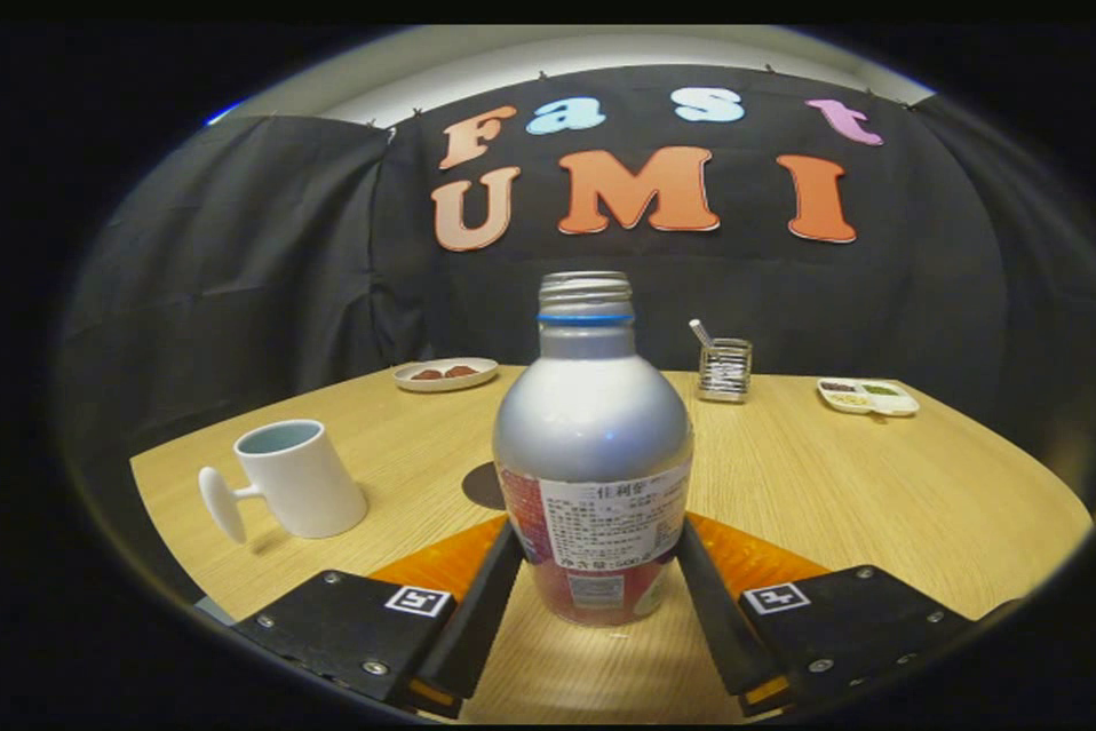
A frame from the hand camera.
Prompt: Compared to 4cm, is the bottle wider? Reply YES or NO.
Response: YES

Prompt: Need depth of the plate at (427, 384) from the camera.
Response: 63.2cm

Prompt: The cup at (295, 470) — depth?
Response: 18.3cm

